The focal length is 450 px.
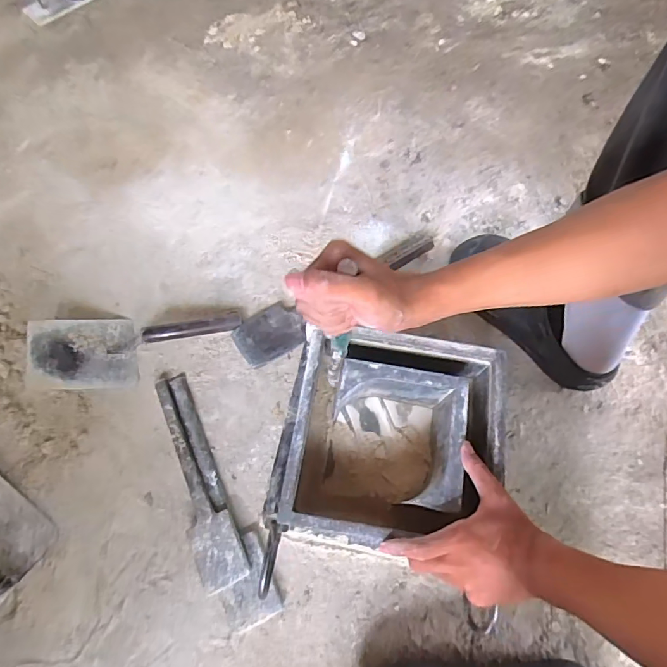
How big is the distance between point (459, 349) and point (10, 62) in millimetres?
1028

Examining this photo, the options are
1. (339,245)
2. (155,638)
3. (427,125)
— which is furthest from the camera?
(427,125)

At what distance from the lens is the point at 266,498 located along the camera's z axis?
576 millimetres

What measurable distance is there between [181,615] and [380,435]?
1.043ft

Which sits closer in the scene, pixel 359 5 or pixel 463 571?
pixel 463 571

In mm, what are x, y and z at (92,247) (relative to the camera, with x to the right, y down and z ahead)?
(-391, -140, 736)

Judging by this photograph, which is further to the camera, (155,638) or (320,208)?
(320,208)

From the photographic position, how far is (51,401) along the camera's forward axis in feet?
2.107

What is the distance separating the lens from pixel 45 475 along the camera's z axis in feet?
1.970

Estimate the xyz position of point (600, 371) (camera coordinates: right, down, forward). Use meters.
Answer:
(0.349, 0.050, 0.594)

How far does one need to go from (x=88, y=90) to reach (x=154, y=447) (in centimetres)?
68.2

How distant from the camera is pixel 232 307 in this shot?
693 mm

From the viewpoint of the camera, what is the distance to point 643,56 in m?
0.958

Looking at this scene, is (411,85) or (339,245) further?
(411,85)

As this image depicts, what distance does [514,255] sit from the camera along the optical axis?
0.354 m

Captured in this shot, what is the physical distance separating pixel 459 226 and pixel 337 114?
0.322 metres

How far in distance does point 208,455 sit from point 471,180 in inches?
24.49

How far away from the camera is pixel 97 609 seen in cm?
54.7

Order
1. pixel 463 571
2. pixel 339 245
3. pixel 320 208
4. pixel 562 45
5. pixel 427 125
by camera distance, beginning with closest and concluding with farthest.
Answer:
pixel 339 245, pixel 463 571, pixel 320 208, pixel 427 125, pixel 562 45

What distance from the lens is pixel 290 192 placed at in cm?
76.4

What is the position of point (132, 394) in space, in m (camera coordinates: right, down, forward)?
(-0.285, 0.087, 0.645)

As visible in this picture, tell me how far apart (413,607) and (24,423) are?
22.31 inches

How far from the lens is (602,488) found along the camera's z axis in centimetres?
58.9
